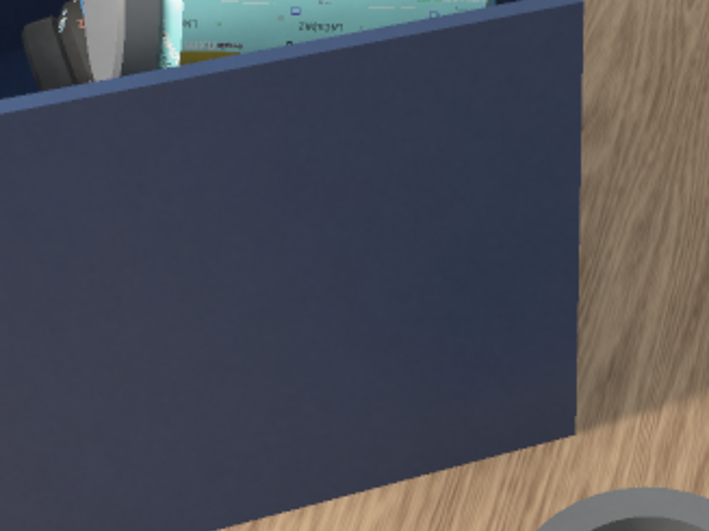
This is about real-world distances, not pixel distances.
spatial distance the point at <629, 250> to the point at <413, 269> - 206 mm
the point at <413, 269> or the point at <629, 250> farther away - the point at <629, 250>
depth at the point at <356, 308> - 593 mm
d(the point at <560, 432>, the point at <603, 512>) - 92 mm
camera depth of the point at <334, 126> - 537 mm
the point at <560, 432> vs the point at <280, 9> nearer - the point at <280, 9>
